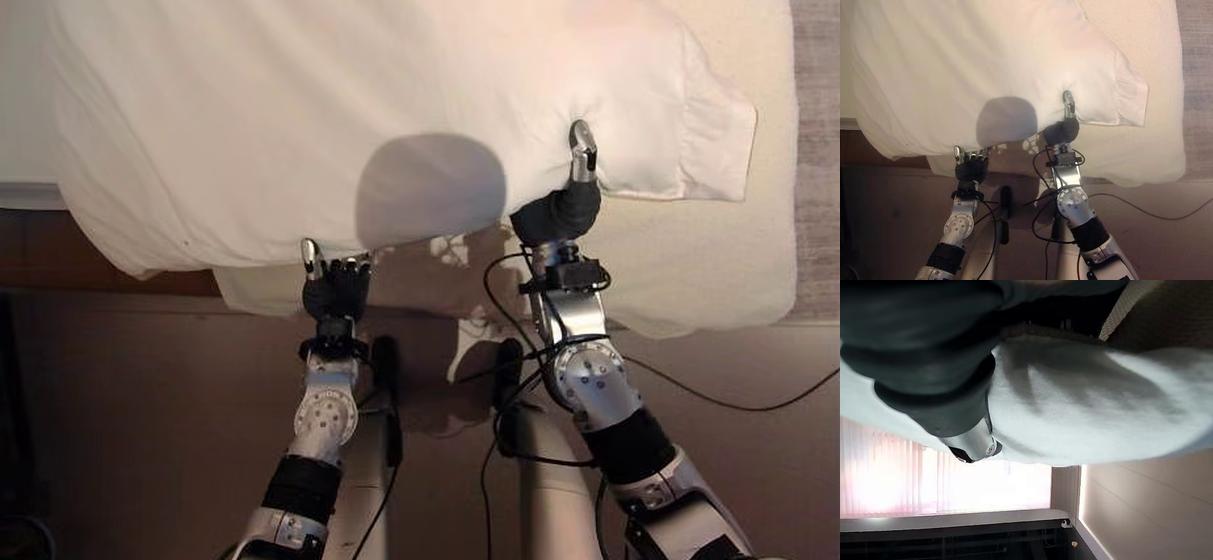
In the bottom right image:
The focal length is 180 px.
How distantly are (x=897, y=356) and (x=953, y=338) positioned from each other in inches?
0.78

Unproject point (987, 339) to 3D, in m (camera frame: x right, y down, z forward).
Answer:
(-0.011, -0.033, 0.069)

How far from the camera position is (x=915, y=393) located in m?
0.08

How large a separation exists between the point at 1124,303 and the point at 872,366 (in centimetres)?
17.9

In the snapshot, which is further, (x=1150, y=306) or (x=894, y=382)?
(x=1150, y=306)

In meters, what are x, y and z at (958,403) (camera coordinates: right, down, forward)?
(-0.029, -0.012, 0.089)

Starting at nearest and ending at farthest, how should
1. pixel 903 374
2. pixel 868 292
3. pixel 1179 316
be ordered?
pixel 868 292, pixel 903 374, pixel 1179 316

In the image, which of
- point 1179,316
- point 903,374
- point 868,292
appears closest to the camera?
point 868,292

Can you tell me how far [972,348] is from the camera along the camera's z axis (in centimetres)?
6.8

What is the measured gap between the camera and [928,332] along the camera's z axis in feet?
0.19

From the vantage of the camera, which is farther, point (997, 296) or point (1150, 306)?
point (1150, 306)

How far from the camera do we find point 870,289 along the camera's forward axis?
4.8 centimetres

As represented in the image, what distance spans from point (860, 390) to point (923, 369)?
107 millimetres

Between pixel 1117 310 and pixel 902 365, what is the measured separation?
0.17m

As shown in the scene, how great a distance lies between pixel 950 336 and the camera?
0.200 ft

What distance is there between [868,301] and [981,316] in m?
0.03

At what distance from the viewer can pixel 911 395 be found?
0.08 m

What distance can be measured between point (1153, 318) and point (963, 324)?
16.0 cm

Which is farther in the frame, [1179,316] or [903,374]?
[1179,316]

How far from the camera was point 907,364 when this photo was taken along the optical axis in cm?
6.5

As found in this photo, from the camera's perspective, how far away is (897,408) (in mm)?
88

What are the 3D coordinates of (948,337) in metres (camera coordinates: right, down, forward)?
(-0.023, -0.030, 0.061)

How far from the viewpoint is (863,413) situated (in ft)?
0.50
